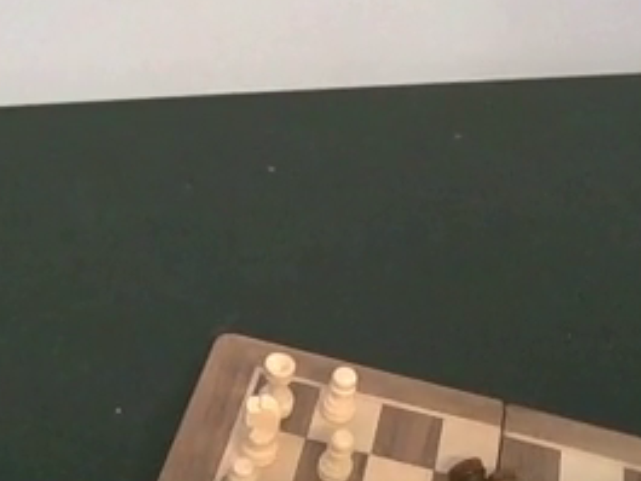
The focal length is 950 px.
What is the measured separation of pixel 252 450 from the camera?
40.8cm

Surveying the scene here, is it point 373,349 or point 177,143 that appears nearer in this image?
point 373,349

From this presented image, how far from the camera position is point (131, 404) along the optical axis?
18.01 inches

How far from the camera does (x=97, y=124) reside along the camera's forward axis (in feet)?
2.054

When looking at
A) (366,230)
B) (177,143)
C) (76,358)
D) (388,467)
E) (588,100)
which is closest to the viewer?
(388,467)

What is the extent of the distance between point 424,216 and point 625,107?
221mm

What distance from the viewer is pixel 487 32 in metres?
0.731

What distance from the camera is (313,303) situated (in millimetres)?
526

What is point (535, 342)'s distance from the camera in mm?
525

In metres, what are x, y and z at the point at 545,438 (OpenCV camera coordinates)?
(0.106, 0.094, 0.443)

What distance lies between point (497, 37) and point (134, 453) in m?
0.450

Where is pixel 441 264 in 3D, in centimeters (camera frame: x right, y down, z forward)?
(7.1, 1.5, 56.4)

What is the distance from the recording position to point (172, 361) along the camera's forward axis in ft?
1.577

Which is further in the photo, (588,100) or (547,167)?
(588,100)

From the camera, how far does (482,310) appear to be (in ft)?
1.765

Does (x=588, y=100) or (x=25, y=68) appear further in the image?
(x=588, y=100)

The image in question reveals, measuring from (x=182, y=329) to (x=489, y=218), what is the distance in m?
0.215

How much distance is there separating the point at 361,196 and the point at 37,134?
0.690ft

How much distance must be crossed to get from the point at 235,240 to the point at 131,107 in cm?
14.7

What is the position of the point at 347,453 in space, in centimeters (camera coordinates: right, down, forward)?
(1.1, 9.1, 40.0)

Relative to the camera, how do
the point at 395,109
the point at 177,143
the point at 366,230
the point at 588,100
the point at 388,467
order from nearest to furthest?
the point at 388,467, the point at 366,230, the point at 177,143, the point at 395,109, the point at 588,100

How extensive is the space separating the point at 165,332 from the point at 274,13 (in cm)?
27.3

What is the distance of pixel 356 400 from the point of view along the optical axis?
0.446m
